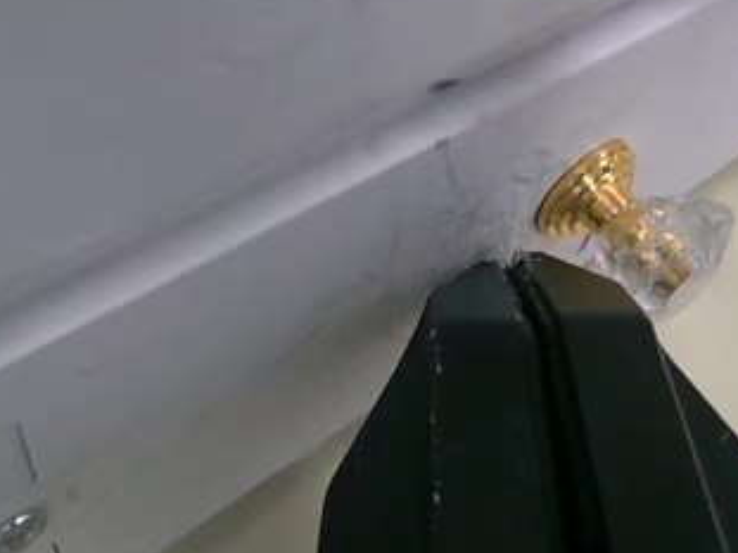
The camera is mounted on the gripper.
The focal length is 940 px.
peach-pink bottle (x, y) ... Not in the image.
gold knob (x, y) ... (592, 193)
